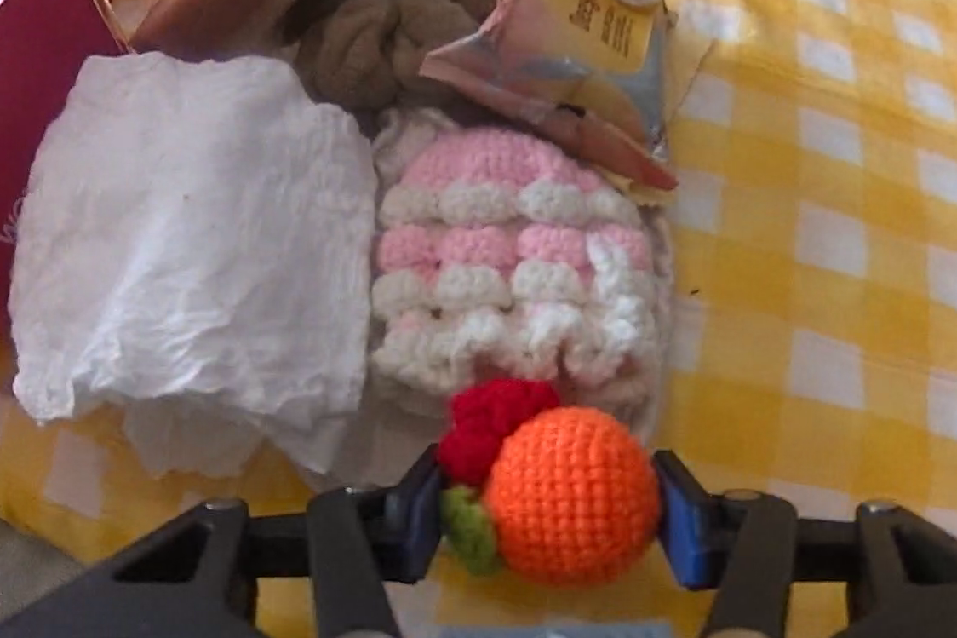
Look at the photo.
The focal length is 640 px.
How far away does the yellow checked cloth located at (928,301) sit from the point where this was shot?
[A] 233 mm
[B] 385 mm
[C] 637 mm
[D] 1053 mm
[A]

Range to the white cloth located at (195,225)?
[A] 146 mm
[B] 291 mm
[A]

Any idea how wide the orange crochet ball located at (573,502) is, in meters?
0.031 m.

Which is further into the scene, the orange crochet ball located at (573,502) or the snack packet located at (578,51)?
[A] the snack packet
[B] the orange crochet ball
[A]

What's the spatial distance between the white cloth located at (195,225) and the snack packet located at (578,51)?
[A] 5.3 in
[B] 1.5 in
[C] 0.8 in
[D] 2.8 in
[A]

